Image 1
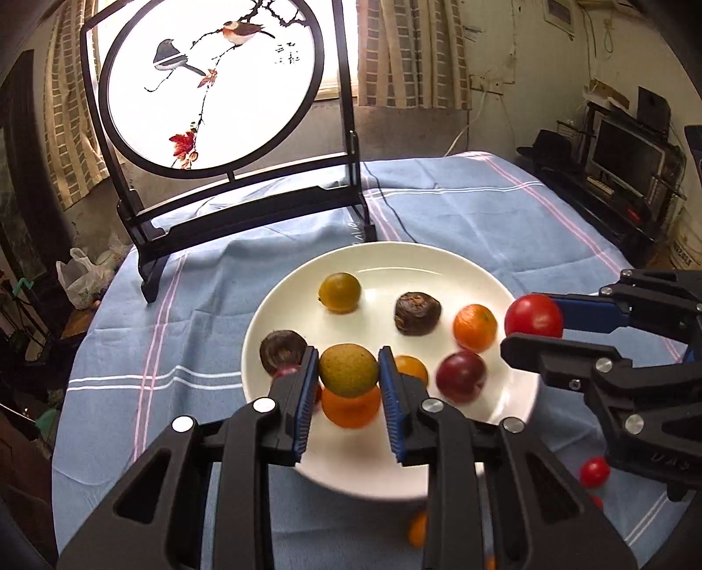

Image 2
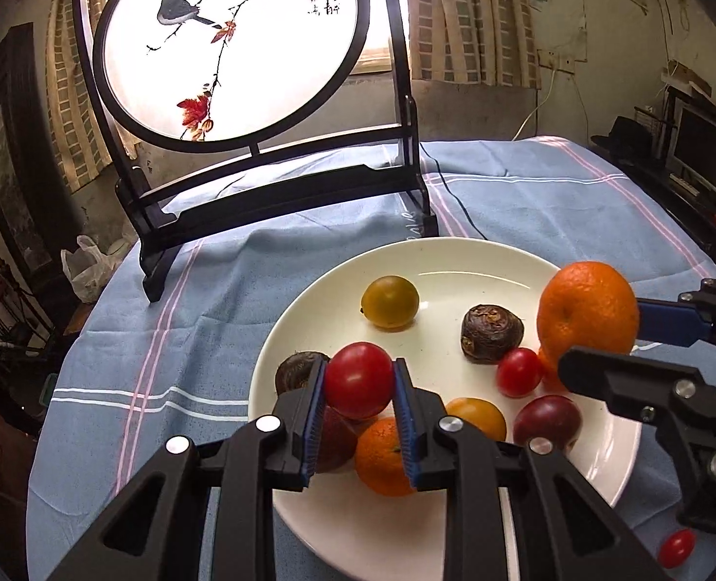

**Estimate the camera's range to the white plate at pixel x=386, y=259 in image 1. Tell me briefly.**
Depth: 29.9 centimetres.

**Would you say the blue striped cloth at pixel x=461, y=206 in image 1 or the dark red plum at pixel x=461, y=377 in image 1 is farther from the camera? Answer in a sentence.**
I'd go with the blue striped cloth.

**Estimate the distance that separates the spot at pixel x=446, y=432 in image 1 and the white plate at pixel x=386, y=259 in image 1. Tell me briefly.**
approx 24.6 centimetres

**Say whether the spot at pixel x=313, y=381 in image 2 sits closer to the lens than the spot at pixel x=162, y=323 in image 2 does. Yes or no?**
yes

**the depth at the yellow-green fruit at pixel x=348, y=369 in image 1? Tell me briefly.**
Around 10.7 centimetres.

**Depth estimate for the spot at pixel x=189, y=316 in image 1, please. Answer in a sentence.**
Its depth is about 28.4 centimetres.

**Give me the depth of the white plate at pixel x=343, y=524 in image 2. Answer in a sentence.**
That's 12.1 centimetres.

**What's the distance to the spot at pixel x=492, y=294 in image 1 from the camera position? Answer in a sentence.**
That's 24.5 centimetres.

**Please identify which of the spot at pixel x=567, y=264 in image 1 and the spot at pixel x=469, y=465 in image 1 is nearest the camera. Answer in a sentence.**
It looks like the spot at pixel x=469, y=465 in image 1 is nearer.

